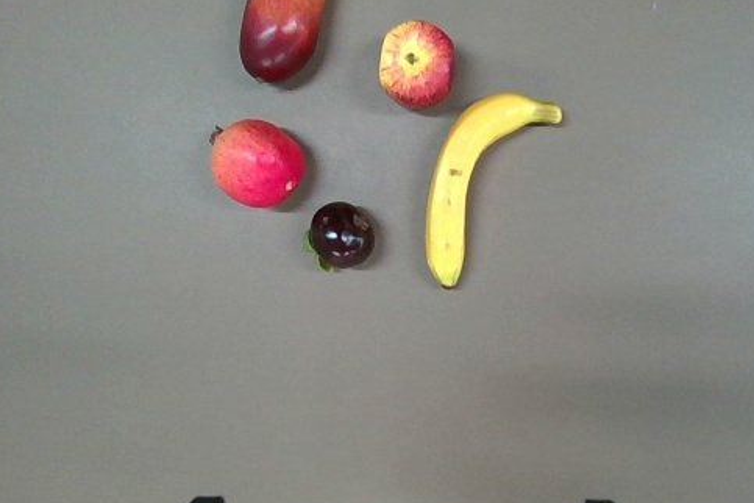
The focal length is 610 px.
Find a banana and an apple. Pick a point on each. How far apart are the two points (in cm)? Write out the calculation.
Banana: at (494, 116), depth ≈ 53.5 cm
Apple: at (417, 49), depth ≈ 50.2 cm
Difference in the image plane ≈ 8.1 cm
Depth difference = 53.5 - 50.2 = 3.3 cm
Straight-line distance = √(difference in the image plane² + depth difference²) = √(8.1² + 3.3²) = 8.7 cm
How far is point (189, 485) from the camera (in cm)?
63.6
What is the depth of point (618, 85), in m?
0.557
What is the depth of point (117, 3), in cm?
57.0
